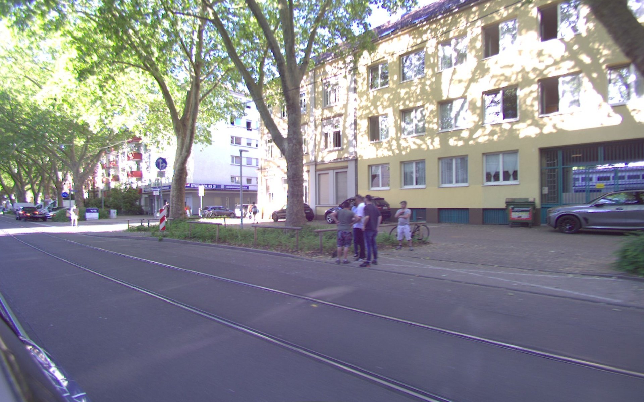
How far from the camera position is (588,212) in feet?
43.3

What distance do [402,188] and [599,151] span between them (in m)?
11.1

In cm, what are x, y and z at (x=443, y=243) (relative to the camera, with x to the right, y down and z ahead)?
(452, 150, 1201)

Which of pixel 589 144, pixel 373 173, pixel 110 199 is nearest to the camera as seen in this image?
pixel 589 144

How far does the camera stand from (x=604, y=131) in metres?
15.2

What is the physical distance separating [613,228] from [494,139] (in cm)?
728

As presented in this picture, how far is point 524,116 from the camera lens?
17421 millimetres

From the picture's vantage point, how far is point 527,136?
17.3 metres

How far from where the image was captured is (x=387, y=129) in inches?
925

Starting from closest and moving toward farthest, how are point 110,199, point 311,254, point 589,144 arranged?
point 311,254, point 589,144, point 110,199

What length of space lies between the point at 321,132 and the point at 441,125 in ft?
32.7

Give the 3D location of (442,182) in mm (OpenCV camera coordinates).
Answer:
(7721, -1065, 20660)

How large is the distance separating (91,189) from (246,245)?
78.2 m

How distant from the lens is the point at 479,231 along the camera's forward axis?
50.5ft

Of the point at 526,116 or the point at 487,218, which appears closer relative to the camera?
the point at 526,116

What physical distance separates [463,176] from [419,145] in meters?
3.29

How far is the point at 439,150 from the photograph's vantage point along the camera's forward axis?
807 inches

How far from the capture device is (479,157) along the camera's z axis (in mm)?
18877

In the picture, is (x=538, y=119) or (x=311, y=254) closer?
(x=311, y=254)

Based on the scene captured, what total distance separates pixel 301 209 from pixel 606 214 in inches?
466

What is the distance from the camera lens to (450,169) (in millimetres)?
20409

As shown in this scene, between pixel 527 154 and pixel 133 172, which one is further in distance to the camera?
pixel 133 172

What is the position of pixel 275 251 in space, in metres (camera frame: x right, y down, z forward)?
(-1.38, 1.67, 11.21)
